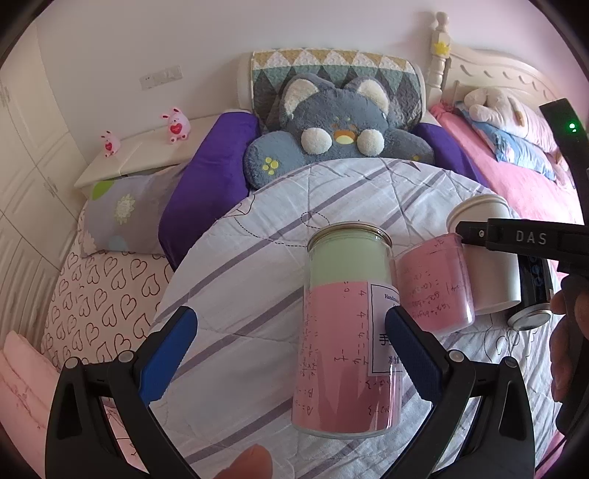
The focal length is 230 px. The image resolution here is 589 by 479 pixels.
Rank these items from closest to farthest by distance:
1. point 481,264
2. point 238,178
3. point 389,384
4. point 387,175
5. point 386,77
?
point 389,384, point 481,264, point 387,175, point 238,178, point 386,77

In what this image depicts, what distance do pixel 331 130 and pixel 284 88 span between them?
255mm

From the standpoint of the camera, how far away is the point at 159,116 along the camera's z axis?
37.33 inches

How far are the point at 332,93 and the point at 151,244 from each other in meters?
0.81

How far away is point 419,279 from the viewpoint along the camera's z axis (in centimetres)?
14.0

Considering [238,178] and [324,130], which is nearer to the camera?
[238,178]

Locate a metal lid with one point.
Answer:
(530, 316)

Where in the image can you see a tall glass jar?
[346, 327]

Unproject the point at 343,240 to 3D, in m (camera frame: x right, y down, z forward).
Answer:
(0.035, -0.001, 0.144)

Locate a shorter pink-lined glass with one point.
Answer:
(434,287)

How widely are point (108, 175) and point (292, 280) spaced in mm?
1142

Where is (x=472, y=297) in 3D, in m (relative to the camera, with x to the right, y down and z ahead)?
(0.136, 0.041, 0.125)

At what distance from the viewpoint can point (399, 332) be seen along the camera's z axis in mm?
92

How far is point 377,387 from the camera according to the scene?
3.55 inches

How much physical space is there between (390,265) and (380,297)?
3.0 centimetres

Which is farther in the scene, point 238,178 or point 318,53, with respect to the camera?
point 318,53

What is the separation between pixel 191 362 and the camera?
15.4cm

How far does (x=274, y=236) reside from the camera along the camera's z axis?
0.22m

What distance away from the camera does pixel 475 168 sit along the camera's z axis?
49.8cm

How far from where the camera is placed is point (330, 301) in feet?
0.41
